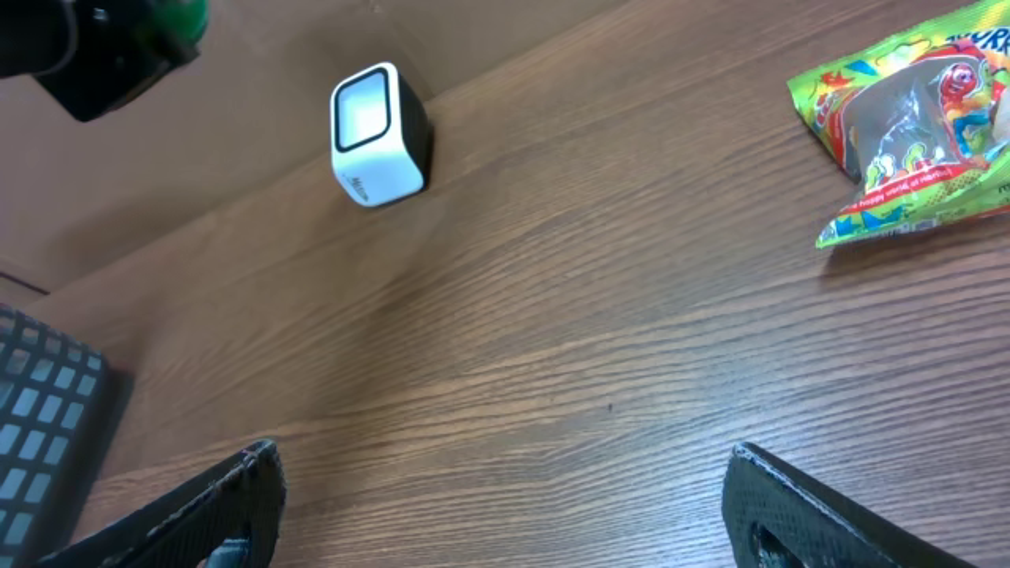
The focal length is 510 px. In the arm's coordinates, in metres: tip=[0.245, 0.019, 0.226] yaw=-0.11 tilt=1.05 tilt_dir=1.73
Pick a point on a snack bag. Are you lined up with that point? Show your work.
Snack bag: at (903, 109)
Spot straight below the gripper: (688, 554)
Gap right in the image ≈ 0.159 m
Gap up in the image ≈ 0.205 m
Image right, in the arm's axes = (cos(yaw), sin(yaw)) = (cos(-0.11), sin(-0.11)) = (0.994, -0.110)
Image up, in the arm's axes = (-sin(yaw), cos(yaw)) = (0.110, 0.994)
Move = gap right × image right + gap up × image up = 0.159 × (0.994, -0.110) + 0.205 × (0.110, 0.994) = (0.181, 0.186) m
Target = tip + move = (0.245, 0.019) + (0.181, 0.186) = (0.426, 0.205) m
Distance to move = √(0.181² + 0.186²) = 0.260 m
Lined up (within 0.02 m)? 0.260 ≥ 0.02, so no
